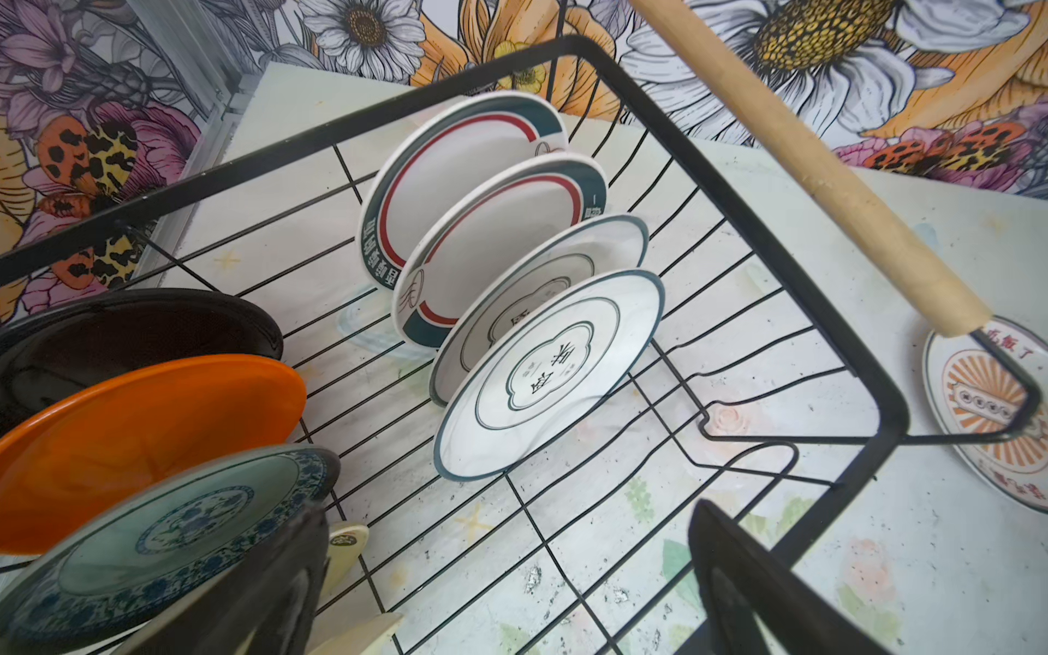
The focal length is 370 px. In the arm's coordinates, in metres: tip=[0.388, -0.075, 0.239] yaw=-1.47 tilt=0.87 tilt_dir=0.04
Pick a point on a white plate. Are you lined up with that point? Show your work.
White plate: at (569, 351)
Going straight down, the gripper lands at: (485, 496)
Offset right in the image ≈ 0.052 m
Offset up in the image ≈ 0.086 m
Image right, in the arm's axes = (cos(yaw), sin(yaw)) = (cos(-1.47), sin(-1.47)) = (0.101, -0.995)
Image up, in the arm's axes = (-sin(yaw), cos(yaw)) = (0.995, 0.101)
Move = offset right * image right + offset up * image up = 0.052 * (0.101, -0.995) + 0.086 * (0.995, 0.101) = (0.091, -0.043) m
New position = tip + move = (0.388, -0.075) + (0.091, -0.043) = (0.479, -0.118) m
Length of the move = sqrt(0.091^2 + (-0.043)^2) = 0.101 m
Lined up (within 0.02 m)? 0.101 >= 0.02, so no
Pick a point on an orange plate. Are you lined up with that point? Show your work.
Orange plate: at (213, 392)
Going straight down, the gripper lands at: (485, 496)
Offset right in the image ≈ -0.176 m
Offset up in the image ≈ 0.060 m
Image right, in the arm's axes = (cos(yaw), sin(yaw)) = (cos(-1.47), sin(-1.47)) = (0.101, -0.995)
Image up, in the arm's axes = (-sin(yaw), cos(yaw)) = (0.995, 0.101)
Move = offset right * image right + offset up * image up = -0.176 * (0.101, -0.995) + 0.060 * (0.995, 0.101) = (0.042, 0.181) m
New position = tip + move = (0.388, -0.075) + (0.042, 0.181) = (0.430, 0.106) m
Length of the move = sqrt(0.042^2 + 0.181^2) = 0.186 m
Lined up (within 0.02 m)? 0.186 >= 0.02, so no
